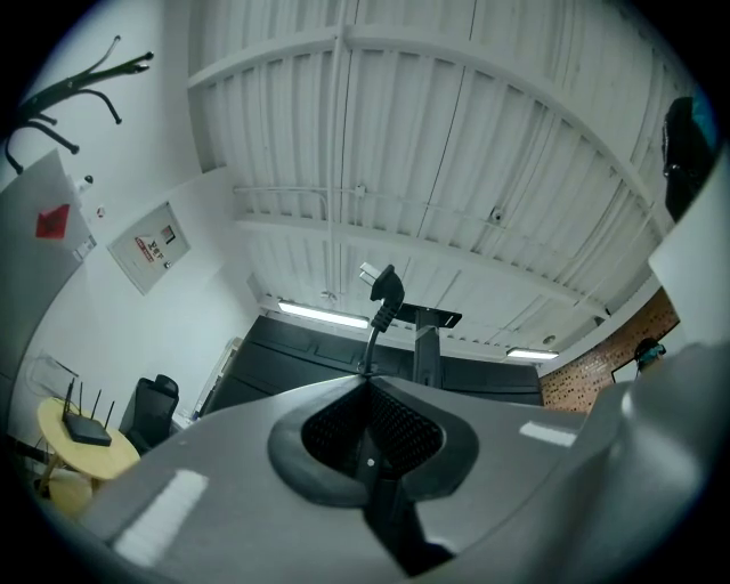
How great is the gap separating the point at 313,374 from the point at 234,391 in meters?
0.269

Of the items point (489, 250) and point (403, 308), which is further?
point (489, 250)

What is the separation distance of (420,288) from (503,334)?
69.26 inches

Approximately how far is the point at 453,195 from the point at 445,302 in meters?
1.324

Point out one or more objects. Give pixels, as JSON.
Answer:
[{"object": "router", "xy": [86, 439]}]

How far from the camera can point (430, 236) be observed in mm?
1515

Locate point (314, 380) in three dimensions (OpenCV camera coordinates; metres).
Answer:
(-0.148, 0.266, 0.483)

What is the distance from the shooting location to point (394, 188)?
127.8cm

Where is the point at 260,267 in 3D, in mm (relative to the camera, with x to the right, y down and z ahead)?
(-1529, -386, 2347)

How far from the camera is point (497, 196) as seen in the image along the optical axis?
108.9 centimetres

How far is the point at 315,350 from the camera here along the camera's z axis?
56.1 cm

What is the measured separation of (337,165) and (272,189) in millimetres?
720

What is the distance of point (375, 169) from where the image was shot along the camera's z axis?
1191mm

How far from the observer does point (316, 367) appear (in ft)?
1.689

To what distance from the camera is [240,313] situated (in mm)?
2197

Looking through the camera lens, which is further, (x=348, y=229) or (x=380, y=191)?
(x=348, y=229)

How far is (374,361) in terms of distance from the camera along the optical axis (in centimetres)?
54.8

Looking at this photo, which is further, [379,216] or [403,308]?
[379,216]
